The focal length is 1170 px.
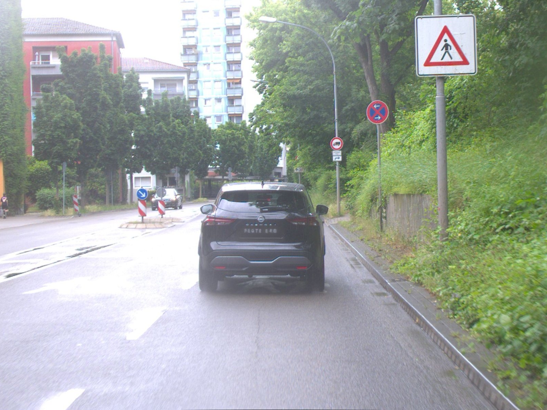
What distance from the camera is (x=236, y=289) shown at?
15.8m

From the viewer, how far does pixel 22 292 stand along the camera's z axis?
17393mm

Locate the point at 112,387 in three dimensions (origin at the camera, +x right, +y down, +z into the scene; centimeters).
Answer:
(-124, 140, 905)

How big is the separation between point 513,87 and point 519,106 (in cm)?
40

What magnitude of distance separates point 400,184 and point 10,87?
4635 cm

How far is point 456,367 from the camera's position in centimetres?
1011

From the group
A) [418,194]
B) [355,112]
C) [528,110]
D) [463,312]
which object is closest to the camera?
[463,312]

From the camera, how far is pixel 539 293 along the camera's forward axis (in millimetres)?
8119

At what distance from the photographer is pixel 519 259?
436 inches

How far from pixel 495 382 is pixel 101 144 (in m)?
71.4

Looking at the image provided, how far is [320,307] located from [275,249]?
124cm

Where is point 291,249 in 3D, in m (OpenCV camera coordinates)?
(0.25, 0.61, 15.86)

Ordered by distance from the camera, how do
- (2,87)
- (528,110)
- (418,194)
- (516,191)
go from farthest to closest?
(2,87) > (418,194) > (528,110) > (516,191)

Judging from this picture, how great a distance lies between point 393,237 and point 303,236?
1240 cm

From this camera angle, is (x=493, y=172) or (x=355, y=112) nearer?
(x=493, y=172)

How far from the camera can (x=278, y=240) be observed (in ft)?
51.7

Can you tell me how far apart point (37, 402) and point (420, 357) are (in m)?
3.73

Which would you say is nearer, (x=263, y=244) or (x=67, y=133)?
(x=263, y=244)

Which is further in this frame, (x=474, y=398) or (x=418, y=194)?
(x=418, y=194)

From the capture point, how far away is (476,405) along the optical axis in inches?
327

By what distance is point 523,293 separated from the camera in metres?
8.83

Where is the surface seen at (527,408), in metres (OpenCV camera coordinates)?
(1.69, 1.34, 7.77)

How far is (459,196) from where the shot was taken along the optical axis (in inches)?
660
